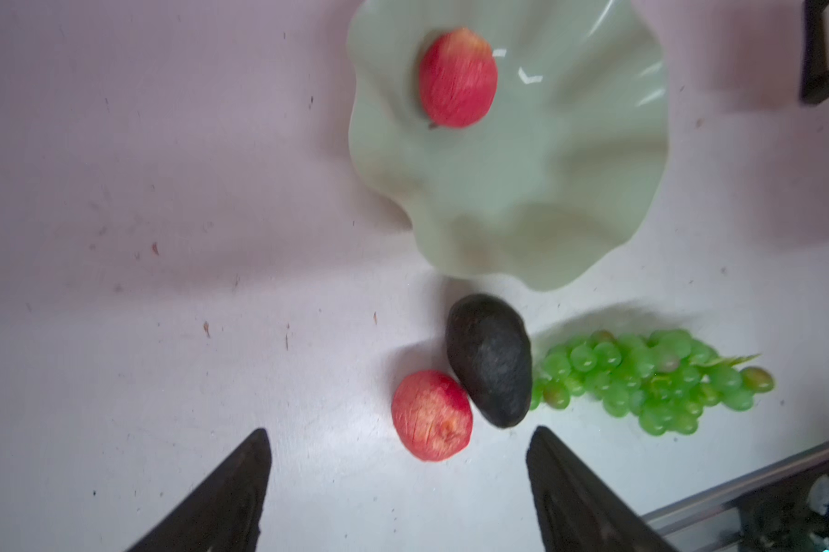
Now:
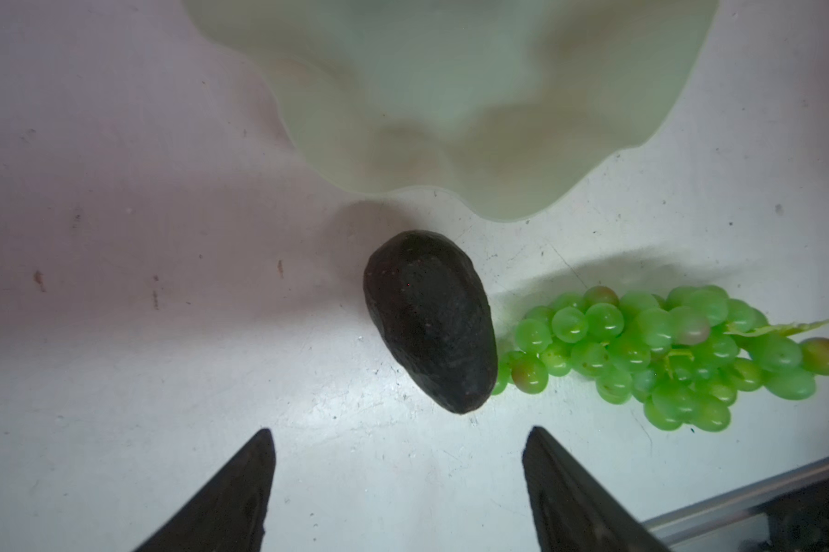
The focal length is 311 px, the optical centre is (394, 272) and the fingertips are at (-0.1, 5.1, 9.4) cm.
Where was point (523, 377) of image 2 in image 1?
[552, 397]
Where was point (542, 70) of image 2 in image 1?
[556, 179]
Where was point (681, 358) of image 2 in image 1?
[662, 382]
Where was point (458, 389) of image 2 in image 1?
[505, 408]
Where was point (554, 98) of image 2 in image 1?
[566, 200]
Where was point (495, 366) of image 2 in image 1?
[530, 391]
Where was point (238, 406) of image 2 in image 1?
[341, 422]
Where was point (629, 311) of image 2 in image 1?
[624, 348]
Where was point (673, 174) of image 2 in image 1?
[648, 247]
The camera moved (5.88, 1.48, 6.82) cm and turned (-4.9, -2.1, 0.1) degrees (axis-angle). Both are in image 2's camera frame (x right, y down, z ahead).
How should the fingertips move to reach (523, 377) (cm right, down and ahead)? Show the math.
Same point in image 1: (552, 397)
Lens distortion: small
Without the rotation = (552, 397) rotated by (4.9, 2.1, -0.1) degrees = (562, 369)
Shift in x = 562 - 523 = 39 px
Pixels from centre = 562 - 394 = 168 px
Depth = (focal length * move right - pixels from centre * move ahead) / shift = (311 * 5.88 - 168 * 6.82) / 39 = (1828.68 - 1145.76) / 39 = 682.92 / 39 = 17.5 cm
Right of the camera ~ 7.2 cm
Down from the camera ~ 5.5 cm
From the fingertips = (right, down, depth) - fingertips = (7.2, 5.5, 17.5) - (-0.1, 5.1, 9.4) = (7.3, 0.4, 8.1) cm
Would the fingertips close on that exact spot? no
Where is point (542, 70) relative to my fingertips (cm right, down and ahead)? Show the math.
Same point in image 1: (556, 179)
Lens distortion: small
Without the rotation = (556, 179) rotated by (4.9, 2.1, -0.1) degrees = (576, 147)
Shift in y = 147 - 70 = 77 px
Pixels from centre = 147 - 272 = -125 px
Depth = (focal length * move down - pixels from centre * move ahead) / shift = (311 * 1.48 - (-125) * 6.82) / 77 = (460.28 - (-852.5)) / 77 = 1312.78 / 77 = 17.0 cm
Right of the camera ~ 8.1 cm
Down from the camera ~ -10.3 cm
From the fingertips = (right, down, depth) - fingertips = (8.1, -10.3, 17.0) - (-0.1, 5.1, 9.4) = (8.2, -15.4, 7.6) cm
Would the fingertips close on that exact spot? no
